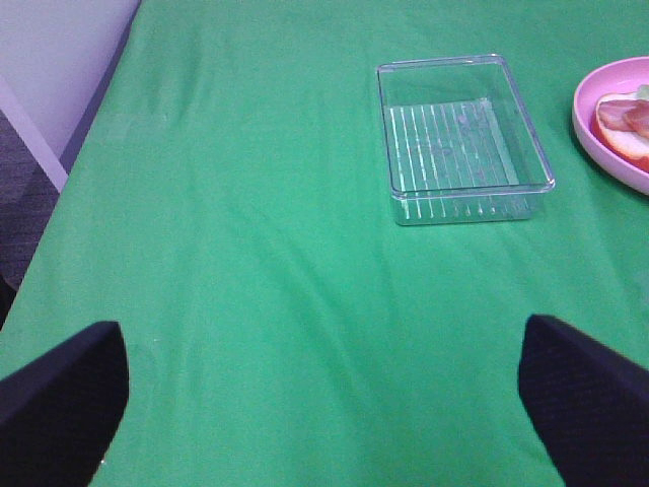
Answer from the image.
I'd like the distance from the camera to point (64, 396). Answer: 9.4 cm
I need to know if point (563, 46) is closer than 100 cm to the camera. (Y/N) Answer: Y
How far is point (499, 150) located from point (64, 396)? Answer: 48.2 cm
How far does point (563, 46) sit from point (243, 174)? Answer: 42.2 cm
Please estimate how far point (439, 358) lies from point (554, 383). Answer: 27.8 cm
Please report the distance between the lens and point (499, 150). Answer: 50.7 cm
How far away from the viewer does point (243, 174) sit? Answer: 51.5 cm
